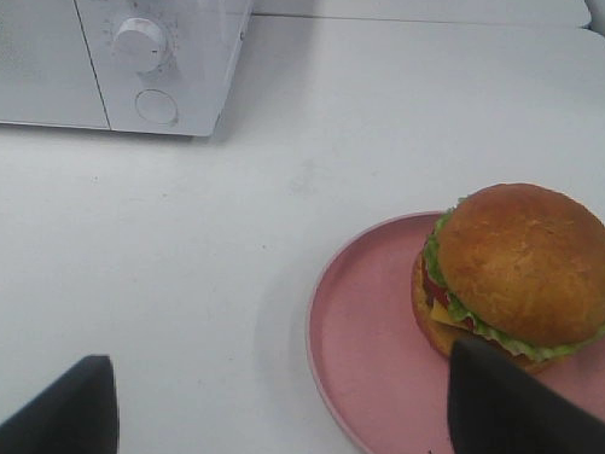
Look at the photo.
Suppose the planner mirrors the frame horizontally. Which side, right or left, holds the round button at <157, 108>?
right
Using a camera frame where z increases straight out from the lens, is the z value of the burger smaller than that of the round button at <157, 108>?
yes
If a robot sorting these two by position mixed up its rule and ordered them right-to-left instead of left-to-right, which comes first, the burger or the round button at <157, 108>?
the burger
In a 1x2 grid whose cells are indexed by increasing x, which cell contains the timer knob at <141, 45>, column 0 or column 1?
column 0
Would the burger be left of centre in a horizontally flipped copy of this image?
yes
